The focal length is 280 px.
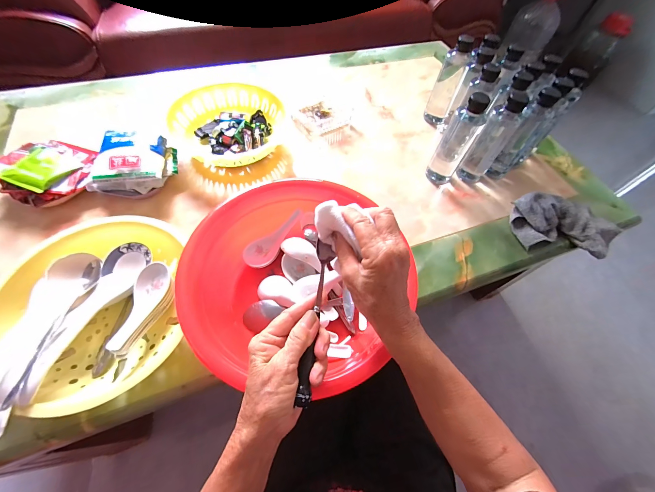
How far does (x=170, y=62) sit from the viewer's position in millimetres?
1093

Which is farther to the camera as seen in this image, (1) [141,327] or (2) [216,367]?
(1) [141,327]

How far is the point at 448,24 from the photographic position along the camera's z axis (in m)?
1.30

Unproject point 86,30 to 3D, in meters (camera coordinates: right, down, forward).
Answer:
(-0.848, -0.758, 0.973)

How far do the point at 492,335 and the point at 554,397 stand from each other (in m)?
0.25

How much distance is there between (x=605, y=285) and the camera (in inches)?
38.63

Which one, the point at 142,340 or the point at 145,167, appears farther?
the point at 145,167

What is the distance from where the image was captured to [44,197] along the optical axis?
1.523 feet

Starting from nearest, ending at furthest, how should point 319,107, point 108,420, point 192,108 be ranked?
point 108,420, point 192,108, point 319,107

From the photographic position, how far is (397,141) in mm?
645

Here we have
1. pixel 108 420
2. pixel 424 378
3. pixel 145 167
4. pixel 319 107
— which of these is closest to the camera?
pixel 424 378

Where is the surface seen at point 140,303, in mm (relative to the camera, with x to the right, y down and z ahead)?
(-259, 80, 384)

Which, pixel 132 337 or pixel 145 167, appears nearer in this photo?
pixel 132 337

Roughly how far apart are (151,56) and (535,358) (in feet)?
5.66

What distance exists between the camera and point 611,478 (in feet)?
2.62

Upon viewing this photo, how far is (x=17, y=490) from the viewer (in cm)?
64.7

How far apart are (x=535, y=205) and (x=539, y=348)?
61.8cm

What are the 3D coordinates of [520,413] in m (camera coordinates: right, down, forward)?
(0.584, 0.508, 0.838)

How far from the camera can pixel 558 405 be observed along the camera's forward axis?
0.85 meters

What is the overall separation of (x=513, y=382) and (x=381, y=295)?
35.33 inches

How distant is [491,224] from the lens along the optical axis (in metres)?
0.54

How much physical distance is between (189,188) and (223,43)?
97.1 cm

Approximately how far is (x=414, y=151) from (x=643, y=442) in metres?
1.07
